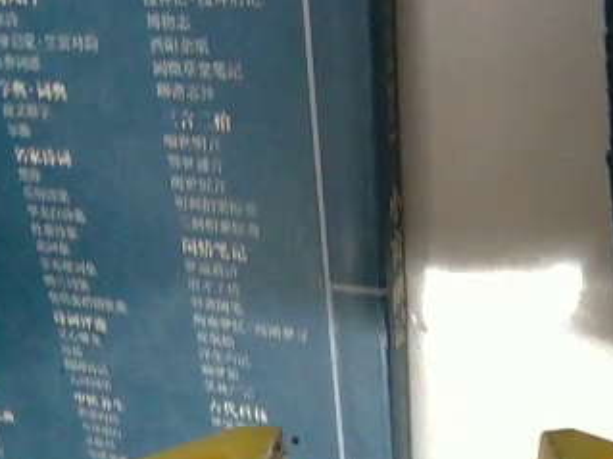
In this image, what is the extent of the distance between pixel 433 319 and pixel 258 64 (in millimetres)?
46

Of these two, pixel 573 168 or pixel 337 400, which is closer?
pixel 573 168

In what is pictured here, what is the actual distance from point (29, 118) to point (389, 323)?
0.064 meters

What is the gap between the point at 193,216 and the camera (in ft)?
0.385

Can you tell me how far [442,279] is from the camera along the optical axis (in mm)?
112

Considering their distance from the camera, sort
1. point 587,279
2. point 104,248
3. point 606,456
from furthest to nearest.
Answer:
point 104,248 > point 587,279 > point 606,456

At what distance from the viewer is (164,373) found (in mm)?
134

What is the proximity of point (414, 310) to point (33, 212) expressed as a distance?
0.213 ft

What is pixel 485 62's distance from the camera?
96mm

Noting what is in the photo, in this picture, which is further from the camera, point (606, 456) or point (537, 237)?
point (537, 237)

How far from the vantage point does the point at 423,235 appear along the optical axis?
0.361 feet

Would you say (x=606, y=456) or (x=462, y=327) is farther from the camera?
(x=462, y=327)

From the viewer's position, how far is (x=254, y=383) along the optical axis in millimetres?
127

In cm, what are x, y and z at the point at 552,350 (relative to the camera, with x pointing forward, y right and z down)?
(10.9, 3.6, 1.8)

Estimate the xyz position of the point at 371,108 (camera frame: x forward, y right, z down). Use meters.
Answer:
(0.098, 0.009, -0.016)

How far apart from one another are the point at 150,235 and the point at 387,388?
44 mm

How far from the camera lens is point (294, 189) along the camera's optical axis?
108 mm

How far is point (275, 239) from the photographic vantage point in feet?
0.370

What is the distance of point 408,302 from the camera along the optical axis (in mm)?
116

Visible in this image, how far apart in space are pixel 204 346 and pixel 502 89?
6.5cm

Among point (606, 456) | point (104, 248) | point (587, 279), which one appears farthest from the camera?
point (104, 248)

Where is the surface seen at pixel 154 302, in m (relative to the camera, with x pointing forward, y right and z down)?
(0.128, -0.024, 0.012)

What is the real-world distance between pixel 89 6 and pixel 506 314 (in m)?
0.075
